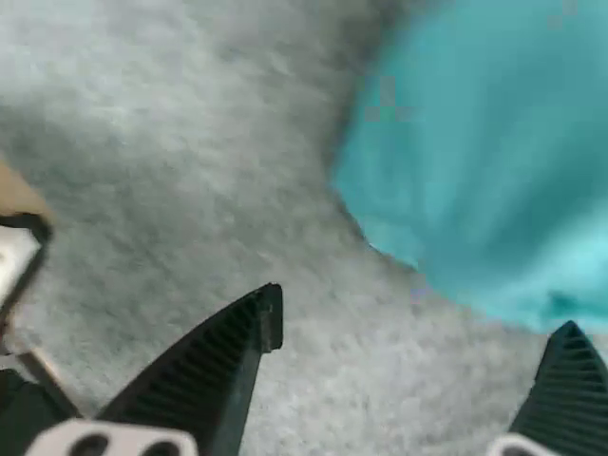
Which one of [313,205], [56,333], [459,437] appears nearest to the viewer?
[313,205]

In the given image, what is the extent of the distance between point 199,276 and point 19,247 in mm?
78

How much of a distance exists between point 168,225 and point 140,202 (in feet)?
0.049

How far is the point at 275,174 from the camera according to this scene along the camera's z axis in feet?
0.585

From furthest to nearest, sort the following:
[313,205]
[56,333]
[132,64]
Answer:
[56,333], [313,205], [132,64]

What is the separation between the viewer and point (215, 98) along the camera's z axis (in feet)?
0.543

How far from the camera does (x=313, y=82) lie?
0.163 m

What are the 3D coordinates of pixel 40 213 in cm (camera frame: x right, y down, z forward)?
(-12.1, -0.7, 19.0)

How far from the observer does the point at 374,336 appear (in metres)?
0.214

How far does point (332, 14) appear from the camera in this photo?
0.154m

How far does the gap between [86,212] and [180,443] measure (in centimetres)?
14.4

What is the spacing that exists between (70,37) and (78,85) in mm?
17

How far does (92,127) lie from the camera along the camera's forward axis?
17.0 centimetres

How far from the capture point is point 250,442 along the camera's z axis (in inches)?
9.67

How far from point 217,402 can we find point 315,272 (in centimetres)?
11.5

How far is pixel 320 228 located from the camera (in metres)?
0.189

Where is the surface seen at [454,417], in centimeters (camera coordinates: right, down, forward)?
(7.8, 10.4, 23.7)

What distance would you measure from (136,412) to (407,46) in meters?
0.132

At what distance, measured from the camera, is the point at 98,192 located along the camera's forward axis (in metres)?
0.182

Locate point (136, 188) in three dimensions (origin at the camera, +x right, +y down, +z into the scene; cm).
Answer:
(-7.5, -1.7, 18.1)

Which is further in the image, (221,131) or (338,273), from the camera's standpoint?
(338,273)

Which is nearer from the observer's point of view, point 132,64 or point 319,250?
point 132,64

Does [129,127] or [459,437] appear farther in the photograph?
[459,437]
